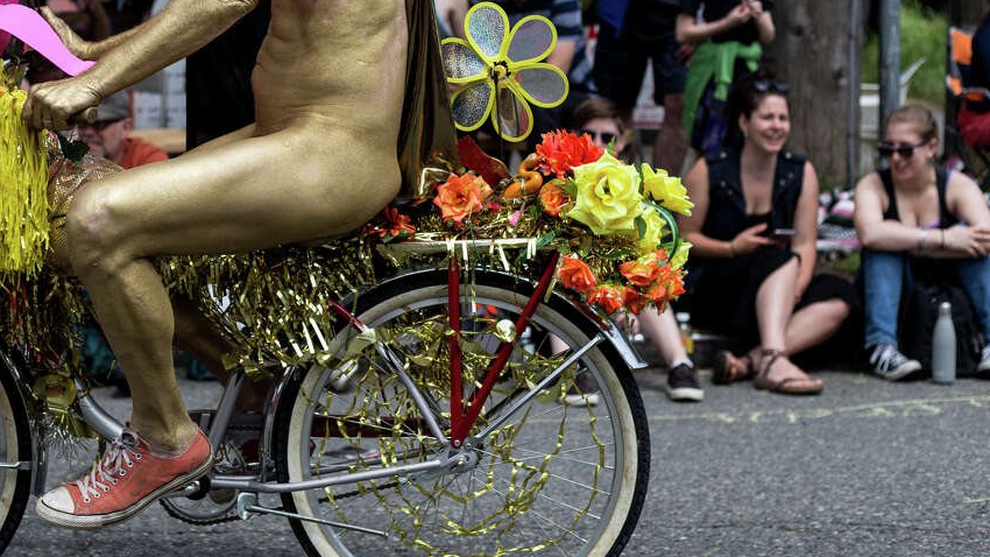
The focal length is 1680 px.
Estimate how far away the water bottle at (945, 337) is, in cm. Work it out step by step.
Edge pixels: (945, 301), (943, 384)
Actual span ≈ 32.2 cm
Span in the image = √((945 - 943)² + (384 - 301)²) = 83 px
Distance = focal length × actual span / span in the image = 1680 × 32.2 / 83 = 651.8 cm
